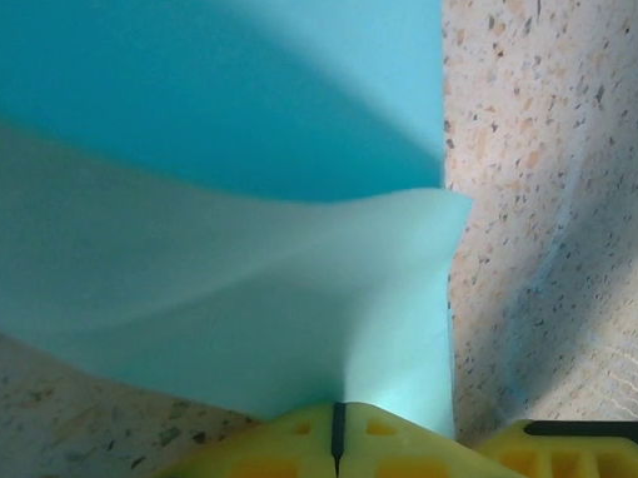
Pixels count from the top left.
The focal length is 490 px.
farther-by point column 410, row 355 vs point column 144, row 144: 51 mm.
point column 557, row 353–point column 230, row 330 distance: 142 mm.
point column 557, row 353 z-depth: 169 mm.
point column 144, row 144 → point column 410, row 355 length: 72 mm.
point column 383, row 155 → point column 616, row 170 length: 99 mm.
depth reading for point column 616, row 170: 138 mm.
